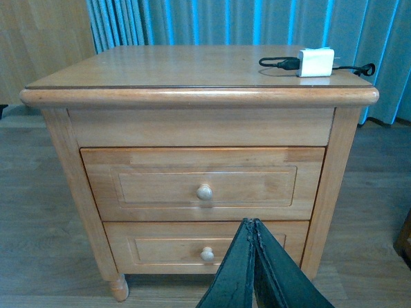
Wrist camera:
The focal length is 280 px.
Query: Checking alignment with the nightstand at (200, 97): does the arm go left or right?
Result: Left, I think.
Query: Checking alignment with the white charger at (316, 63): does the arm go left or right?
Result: Right, I think.
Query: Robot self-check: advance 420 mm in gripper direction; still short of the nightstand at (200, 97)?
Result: no
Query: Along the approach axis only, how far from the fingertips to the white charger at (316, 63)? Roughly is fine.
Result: Still 0.34 m.
